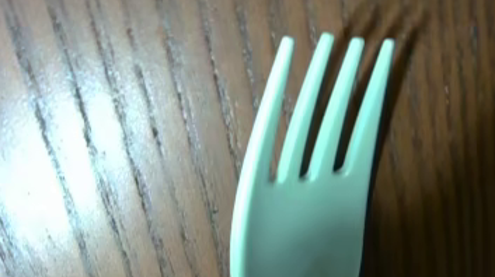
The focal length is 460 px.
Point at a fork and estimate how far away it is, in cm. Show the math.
Pixel: (299, 218)
Edge pixels: (234, 212), (362, 231)
Size in the image = √((362 - 234)² + (231 - 212)²) = 129 px
True size ≈ 2.3 cm
Depth = focal length · true size / size in the image = 460 · 2.3 / 129 = 8.2 cm
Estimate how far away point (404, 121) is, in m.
0.08
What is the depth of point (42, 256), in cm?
8.7
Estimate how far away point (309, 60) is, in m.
0.08
